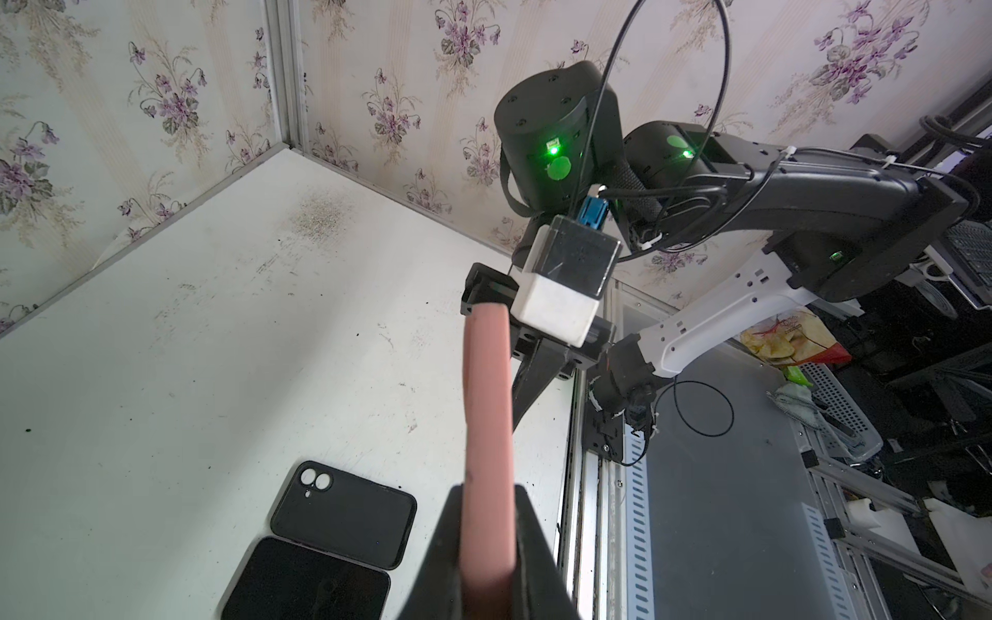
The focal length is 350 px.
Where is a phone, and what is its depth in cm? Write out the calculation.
Location: (339, 513)
Endpoints: (284, 494), (408, 537)
Size in pixels = sqrt((408 - 284)^2 + (537 - 494)^2) = 131 px
Real size ≈ 15.0 cm
Distance from the camera = focal length * real size / size in pixels = 350 * 15.0 / 131 = 40.1 cm
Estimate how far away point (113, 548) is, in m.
0.336
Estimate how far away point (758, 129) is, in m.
0.578
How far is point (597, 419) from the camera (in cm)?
58.3
